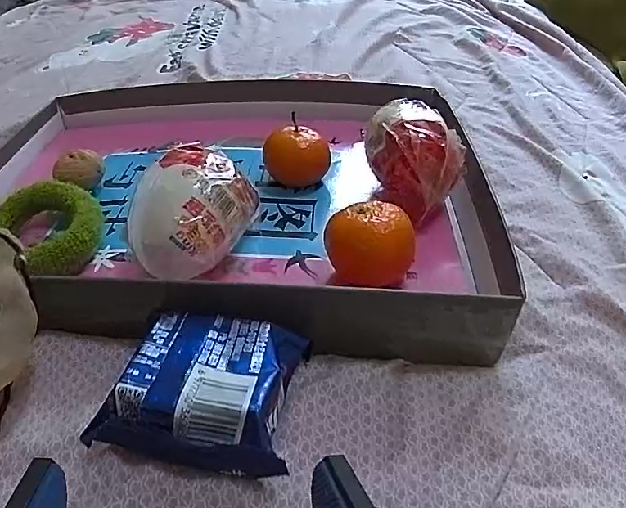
(1) Find the distance between the spot at pixel (163,229) and the camera. Report lengths in millimeters.
Solution: 200
(2) Range to the walnut seen at (77,166)? Report lengths in millimeters. Answer absent if you can't see it.
Solution: 277
(3) depth of the wrapped white egg toy seen at (192,215)
Report lengths in millimeters. Answer absent if you can't see it.
Solution: 203
